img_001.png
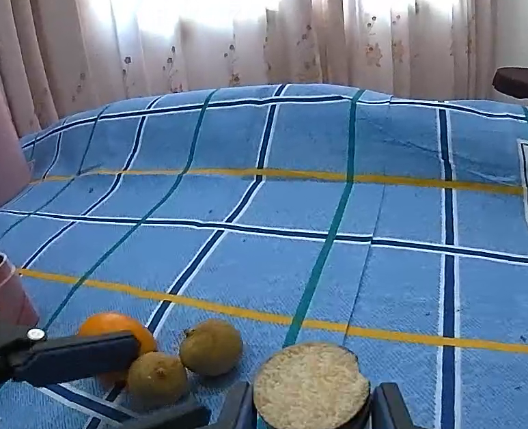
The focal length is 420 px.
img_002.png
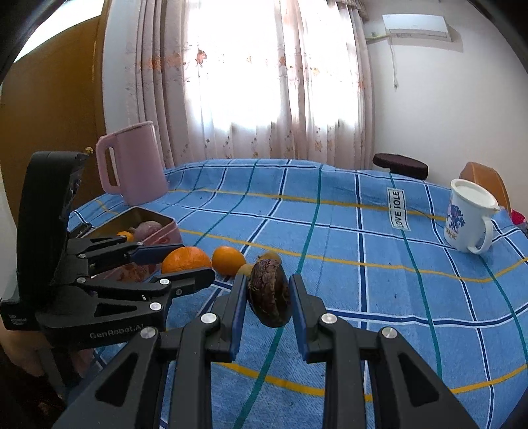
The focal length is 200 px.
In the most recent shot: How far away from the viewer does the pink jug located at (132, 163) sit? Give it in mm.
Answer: about 419 mm
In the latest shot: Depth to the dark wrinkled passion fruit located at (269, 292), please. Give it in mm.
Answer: about 105 mm
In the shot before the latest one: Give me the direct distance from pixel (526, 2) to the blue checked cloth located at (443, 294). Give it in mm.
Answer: about 2396 mm
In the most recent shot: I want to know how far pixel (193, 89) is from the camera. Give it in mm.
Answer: about 913 mm
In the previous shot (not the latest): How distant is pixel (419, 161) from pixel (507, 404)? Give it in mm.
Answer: about 210 mm
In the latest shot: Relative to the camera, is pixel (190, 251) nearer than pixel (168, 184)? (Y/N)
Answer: Y
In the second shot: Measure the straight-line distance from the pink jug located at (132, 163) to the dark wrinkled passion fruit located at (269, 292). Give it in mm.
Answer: about 506 mm
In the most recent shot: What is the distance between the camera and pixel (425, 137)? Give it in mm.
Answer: about 1536 mm
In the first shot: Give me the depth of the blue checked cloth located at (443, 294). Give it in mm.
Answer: about 203 mm
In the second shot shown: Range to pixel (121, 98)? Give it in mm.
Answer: about 688 mm
